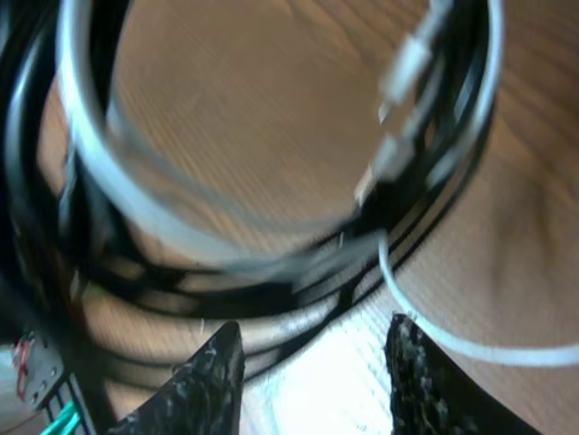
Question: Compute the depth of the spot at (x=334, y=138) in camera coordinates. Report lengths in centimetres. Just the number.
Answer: 29.9

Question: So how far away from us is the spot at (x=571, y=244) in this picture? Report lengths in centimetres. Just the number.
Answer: 20.8

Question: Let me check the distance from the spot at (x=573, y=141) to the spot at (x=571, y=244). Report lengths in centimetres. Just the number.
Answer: 5.9

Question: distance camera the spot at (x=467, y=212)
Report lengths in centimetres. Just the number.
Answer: 23.9

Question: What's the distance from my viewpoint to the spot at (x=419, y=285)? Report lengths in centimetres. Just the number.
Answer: 24.7

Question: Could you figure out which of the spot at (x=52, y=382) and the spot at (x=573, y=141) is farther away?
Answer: spot at (x=52, y=382)

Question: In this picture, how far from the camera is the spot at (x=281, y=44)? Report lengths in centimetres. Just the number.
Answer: 34.4

